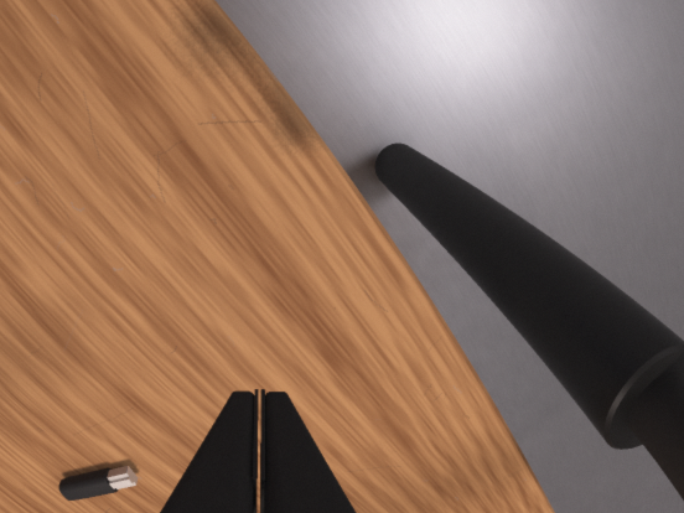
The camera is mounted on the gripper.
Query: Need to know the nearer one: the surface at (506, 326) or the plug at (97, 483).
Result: plug at (97, 483)
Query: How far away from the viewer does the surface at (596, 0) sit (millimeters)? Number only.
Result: 856
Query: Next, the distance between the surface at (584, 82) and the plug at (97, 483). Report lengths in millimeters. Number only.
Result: 1085
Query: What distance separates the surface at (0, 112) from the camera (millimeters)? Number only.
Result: 170
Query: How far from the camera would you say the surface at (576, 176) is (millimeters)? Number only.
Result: 1004
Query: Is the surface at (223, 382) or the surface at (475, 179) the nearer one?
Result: surface at (223, 382)
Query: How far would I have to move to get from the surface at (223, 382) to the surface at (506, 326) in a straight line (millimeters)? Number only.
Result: 1002
